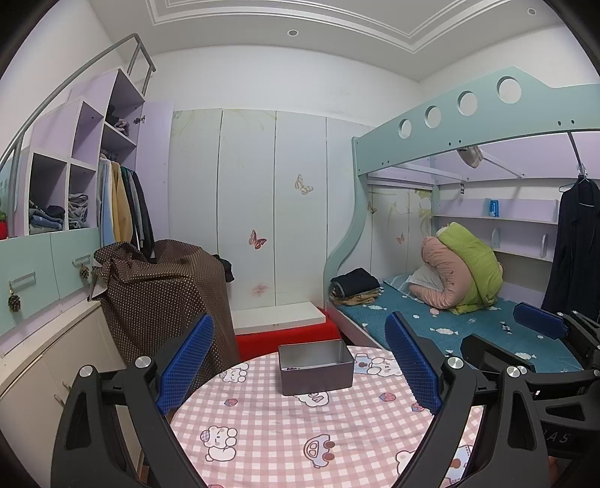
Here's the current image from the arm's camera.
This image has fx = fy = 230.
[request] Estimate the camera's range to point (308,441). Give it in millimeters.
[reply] 279 mm
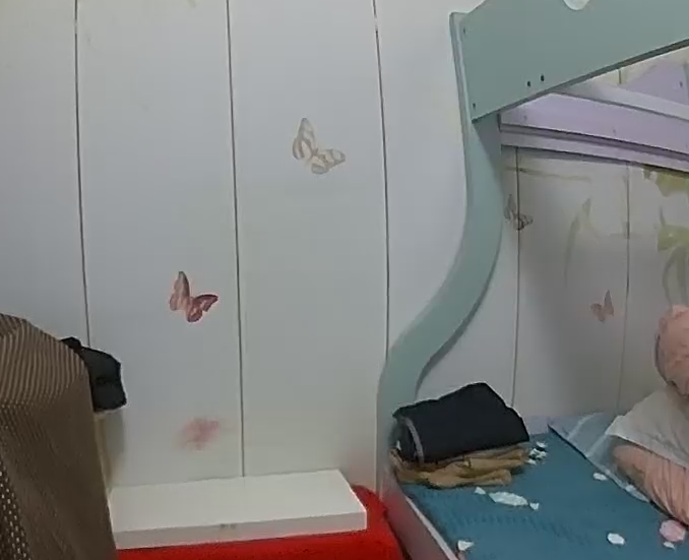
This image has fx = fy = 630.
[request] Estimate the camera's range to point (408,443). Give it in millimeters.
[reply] 1534 mm
